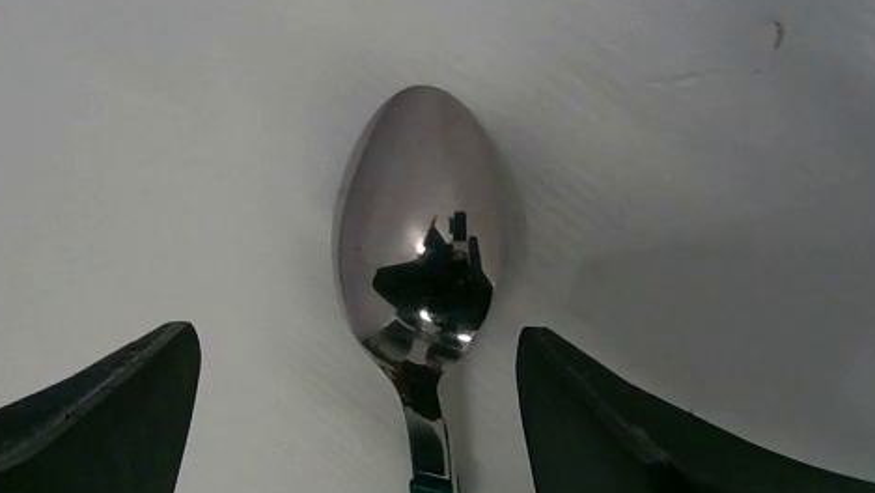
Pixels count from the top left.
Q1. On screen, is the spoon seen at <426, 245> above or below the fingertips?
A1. The spoon seen at <426, 245> appears above the fingertips in the photo.

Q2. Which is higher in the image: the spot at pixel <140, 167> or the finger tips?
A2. In the image, the spot at pixel <140, 167> appears higher than the finger tips.

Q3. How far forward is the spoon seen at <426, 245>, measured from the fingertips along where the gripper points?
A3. Roughly 0.019 metres ahead of the tips.

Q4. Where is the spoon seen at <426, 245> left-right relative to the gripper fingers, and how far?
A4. About 0.014 metres right, I think.

